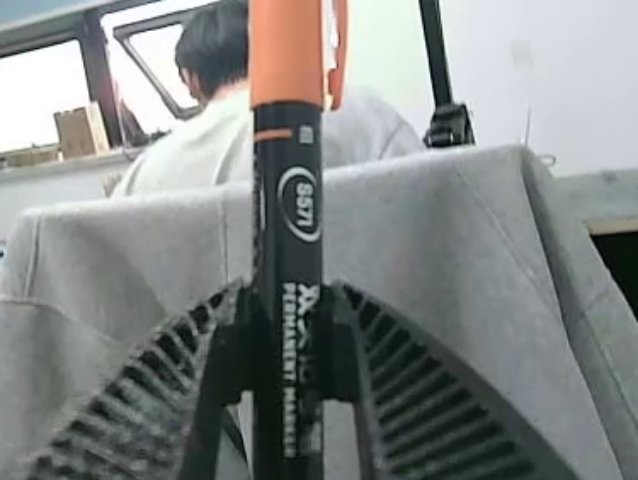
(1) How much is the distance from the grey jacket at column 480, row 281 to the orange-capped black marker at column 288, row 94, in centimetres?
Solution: 47.6 centimetres
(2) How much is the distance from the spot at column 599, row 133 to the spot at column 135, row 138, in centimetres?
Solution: 146.9 centimetres
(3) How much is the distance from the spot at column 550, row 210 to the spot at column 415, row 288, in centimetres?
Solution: 12.0 centimetres
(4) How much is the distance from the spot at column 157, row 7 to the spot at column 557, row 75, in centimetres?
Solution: 124.4 centimetres
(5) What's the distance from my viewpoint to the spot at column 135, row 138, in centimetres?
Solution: 253.1 centimetres
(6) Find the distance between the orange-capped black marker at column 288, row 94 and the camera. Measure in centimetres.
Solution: 13.9 centimetres
